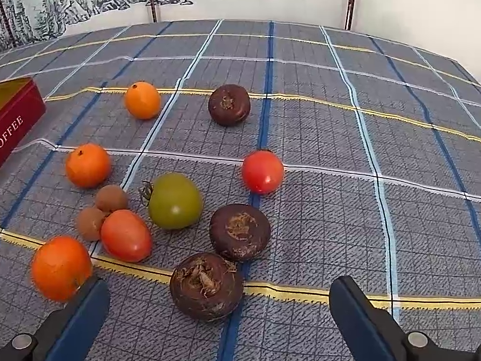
(1) Would a person facing the camera see the green fruit at (175, 202) to the right of the red tomato at (262, 167)?
Solution: yes
(2) If I nudge the red tomato at (262, 167) closer to the green fruit at (175, 202), which way does it travel in the photo, right or left?
Solution: left
